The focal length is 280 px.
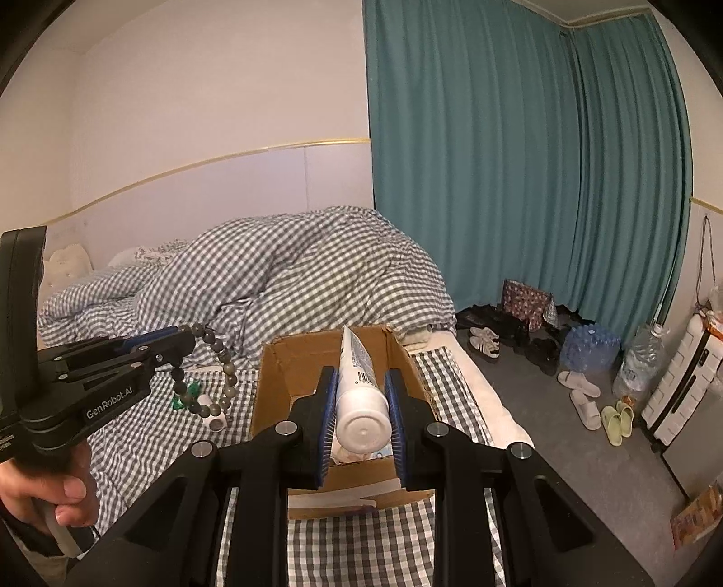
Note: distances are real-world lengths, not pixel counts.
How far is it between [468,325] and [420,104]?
136.0 centimetres

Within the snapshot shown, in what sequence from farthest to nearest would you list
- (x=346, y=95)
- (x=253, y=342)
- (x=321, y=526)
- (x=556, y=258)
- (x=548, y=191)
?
(x=556, y=258) → (x=548, y=191) → (x=346, y=95) → (x=253, y=342) → (x=321, y=526)

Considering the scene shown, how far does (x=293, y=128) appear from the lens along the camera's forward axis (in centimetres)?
113.7

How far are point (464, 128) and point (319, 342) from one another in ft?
4.725

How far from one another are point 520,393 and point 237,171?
1808 mm

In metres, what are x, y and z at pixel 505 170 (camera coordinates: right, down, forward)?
(0.867, -0.802, 1.383)

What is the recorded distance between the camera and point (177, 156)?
1.090m

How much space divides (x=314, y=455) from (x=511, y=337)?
1.757 m

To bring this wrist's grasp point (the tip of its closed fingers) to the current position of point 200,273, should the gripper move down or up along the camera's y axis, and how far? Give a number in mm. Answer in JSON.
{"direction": "up", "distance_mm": 104}

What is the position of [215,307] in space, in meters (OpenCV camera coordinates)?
(-0.330, 0.009, 0.574)

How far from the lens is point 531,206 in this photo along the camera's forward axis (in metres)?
1.505

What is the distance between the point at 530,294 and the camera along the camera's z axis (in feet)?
5.440

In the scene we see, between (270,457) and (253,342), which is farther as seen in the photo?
(253,342)

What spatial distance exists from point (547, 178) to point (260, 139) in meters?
1.735

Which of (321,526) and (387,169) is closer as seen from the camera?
(321,526)

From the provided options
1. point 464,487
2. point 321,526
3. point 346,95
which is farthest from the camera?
point 346,95

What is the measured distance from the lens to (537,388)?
1.197 meters

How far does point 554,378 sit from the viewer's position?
4.063 feet

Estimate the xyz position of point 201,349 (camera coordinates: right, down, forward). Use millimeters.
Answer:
(-413, 119, 630)

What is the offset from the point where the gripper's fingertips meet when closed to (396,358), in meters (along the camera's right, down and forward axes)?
(0.057, 0.055, 0.327)

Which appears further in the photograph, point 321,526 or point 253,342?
point 253,342

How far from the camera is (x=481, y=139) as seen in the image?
129.1cm

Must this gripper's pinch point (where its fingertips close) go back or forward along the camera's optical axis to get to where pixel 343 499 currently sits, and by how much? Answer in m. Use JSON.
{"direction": "forward", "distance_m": 0.133}

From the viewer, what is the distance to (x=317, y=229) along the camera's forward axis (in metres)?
0.664

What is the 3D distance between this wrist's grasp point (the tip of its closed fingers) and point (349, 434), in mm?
38

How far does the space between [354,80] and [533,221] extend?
4.606 feet

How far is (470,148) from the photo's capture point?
1.309m
